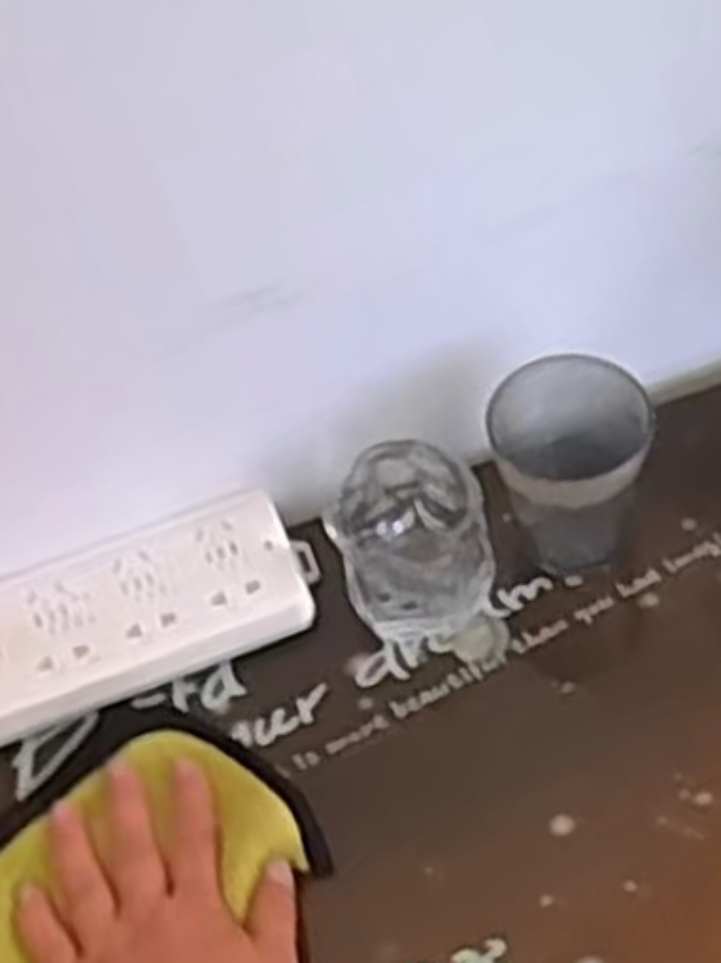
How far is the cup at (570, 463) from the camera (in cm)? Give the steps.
Opposite edges: (570, 352), (568, 576)
Actual span ~ 11.1 cm
Span in the image = sqrt((570 - 568)**2 + (576 - 352)**2) = 224 px
Focal length ~ 1410 px
Distance = focal length * actual span / span in the image = 1410 * 11.1 / 224 = 69.9 cm
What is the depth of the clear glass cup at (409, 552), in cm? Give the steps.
Opposite edges: (409, 438), (409, 640)
Actual span ~ 9.8 cm
Span in the image = 640 - 438 = 202 px
Distance = focal length * actual span / span in the image = 1410 * 9.8 / 202 = 68.4 cm
